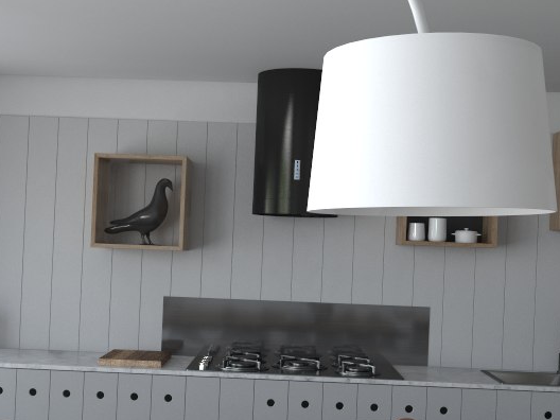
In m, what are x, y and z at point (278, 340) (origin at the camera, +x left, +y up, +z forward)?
(0.01, -0.66, 4.72)

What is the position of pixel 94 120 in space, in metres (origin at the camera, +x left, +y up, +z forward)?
(0.95, 0.46, 4.77)

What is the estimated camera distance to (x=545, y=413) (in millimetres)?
4262

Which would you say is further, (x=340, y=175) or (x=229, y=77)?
(x=229, y=77)

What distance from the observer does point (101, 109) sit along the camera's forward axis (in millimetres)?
4784

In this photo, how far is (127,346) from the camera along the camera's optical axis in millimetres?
4727

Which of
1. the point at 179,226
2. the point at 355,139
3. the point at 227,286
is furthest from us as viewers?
the point at 227,286

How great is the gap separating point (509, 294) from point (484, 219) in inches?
15.8

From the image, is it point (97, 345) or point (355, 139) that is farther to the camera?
point (97, 345)

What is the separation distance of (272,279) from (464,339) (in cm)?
101

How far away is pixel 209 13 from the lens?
11.1 feet

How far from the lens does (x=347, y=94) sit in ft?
5.35

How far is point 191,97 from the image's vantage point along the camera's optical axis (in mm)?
4788

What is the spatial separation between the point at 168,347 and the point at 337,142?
326cm

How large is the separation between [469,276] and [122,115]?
6.36 feet

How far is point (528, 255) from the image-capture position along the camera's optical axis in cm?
474

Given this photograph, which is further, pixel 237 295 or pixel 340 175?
pixel 237 295

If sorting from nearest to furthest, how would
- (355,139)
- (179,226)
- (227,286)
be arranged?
(355,139)
(179,226)
(227,286)

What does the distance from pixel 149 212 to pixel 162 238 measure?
0.24 meters

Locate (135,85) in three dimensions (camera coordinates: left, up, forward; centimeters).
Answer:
(74, 64, 479)

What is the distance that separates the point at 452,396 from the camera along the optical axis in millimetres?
4148

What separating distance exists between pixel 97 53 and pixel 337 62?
270 cm

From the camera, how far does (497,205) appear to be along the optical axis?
1538 millimetres
